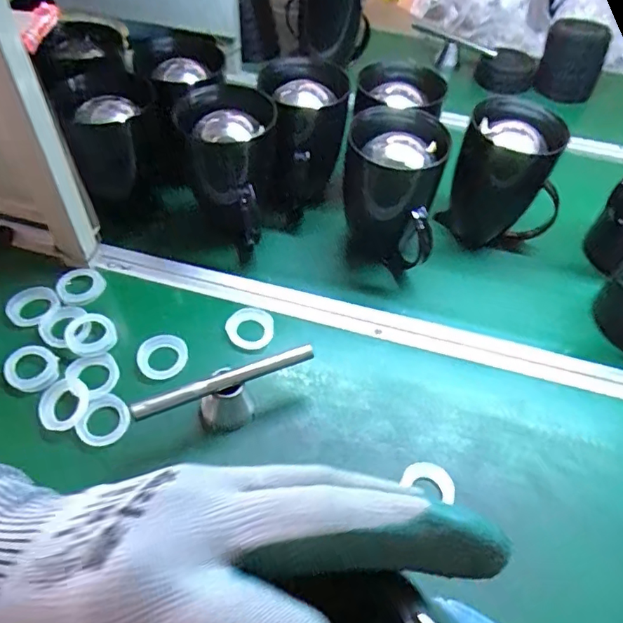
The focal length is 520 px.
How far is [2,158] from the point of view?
24.15 inches

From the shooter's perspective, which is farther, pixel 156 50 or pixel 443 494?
pixel 156 50

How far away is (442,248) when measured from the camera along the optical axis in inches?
30.94

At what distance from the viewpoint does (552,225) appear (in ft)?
2.535

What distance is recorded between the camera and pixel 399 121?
0.681 m

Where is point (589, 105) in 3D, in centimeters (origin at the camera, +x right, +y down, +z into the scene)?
(63.0, -46.6, 116.9)

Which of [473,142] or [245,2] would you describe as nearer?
[473,142]

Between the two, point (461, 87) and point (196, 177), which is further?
point (461, 87)

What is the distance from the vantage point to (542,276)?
808 millimetres

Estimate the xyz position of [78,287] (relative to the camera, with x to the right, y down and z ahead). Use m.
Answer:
(-0.320, -0.033, 0.709)

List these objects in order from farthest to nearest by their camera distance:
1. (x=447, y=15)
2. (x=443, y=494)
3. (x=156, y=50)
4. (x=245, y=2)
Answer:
(x=447, y=15) → (x=245, y=2) → (x=156, y=50) → (x=443, y=494)

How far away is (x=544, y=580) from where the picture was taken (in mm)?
536

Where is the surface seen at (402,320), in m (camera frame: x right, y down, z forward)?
(0.124, 0.012, 0.704)

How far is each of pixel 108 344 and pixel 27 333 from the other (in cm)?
11.0

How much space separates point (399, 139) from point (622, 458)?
1.528 ft

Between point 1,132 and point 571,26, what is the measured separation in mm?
1081

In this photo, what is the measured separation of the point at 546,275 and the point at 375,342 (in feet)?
1.078

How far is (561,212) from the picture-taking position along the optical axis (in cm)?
76.0

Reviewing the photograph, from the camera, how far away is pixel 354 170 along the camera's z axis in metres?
0.696

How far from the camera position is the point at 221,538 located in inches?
5.60

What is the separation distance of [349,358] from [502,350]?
21.2 centimetres

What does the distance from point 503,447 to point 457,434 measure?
5.2 centimetres

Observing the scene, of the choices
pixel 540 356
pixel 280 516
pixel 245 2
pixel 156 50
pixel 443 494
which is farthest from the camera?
pixel 245 2
